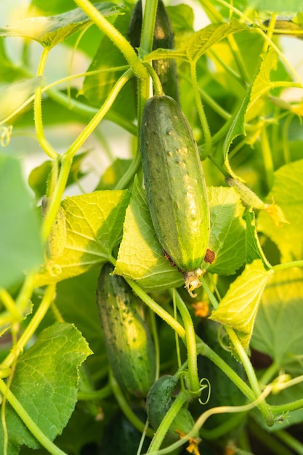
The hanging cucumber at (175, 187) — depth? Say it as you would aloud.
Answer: fifty-six centimetres
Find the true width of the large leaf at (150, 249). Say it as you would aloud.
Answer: nine centimetres
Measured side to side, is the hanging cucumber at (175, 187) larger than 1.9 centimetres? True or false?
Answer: true
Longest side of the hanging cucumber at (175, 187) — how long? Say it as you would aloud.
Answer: thirteen centimetres
